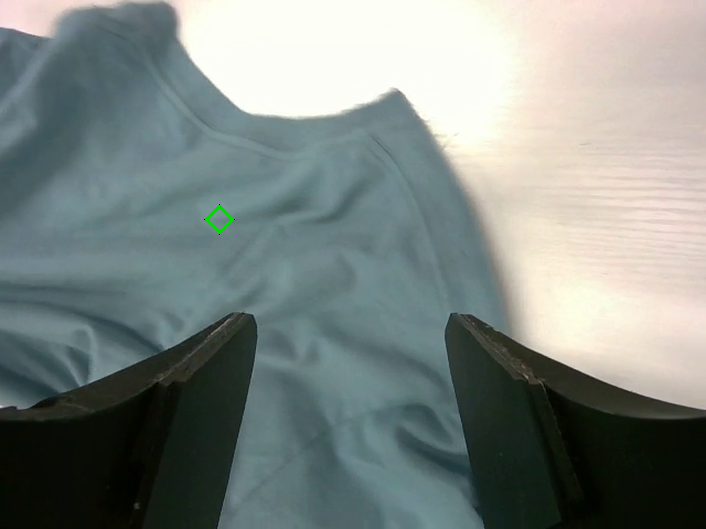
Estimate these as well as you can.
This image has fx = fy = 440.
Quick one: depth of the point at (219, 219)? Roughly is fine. 11 inches
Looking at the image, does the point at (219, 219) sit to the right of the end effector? no
